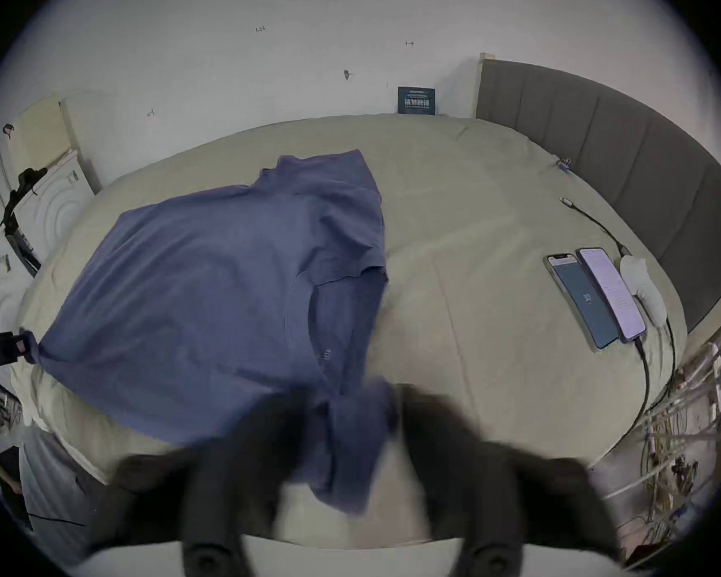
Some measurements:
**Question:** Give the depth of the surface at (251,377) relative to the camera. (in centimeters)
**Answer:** About 19.5 centimeters.

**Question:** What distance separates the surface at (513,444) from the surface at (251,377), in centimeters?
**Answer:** About 24.0 centimeters, straight-line.

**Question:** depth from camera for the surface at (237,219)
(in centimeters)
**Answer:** That's 31.0 centimeters.

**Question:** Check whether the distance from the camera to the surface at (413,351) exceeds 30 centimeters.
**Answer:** no

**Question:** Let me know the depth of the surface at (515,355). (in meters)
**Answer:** 0.186 meters from the camera.

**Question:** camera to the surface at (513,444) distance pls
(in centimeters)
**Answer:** Looks like 14.0 centimeters.

